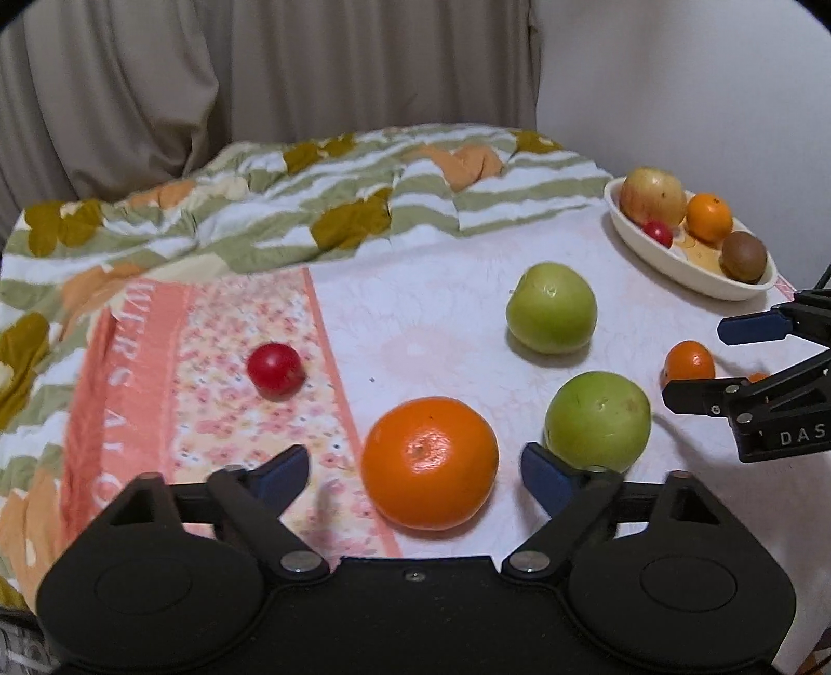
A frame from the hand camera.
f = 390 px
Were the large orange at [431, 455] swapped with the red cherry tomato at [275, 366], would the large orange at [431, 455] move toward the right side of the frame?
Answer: No
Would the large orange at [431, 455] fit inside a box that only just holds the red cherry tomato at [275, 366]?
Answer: No
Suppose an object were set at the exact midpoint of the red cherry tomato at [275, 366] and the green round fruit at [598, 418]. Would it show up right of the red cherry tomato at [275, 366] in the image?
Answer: Yes
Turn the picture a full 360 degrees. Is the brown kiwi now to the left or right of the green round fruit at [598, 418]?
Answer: Right
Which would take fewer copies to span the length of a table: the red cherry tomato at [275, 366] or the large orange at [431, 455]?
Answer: The large orange
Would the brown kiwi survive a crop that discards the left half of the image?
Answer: Yes
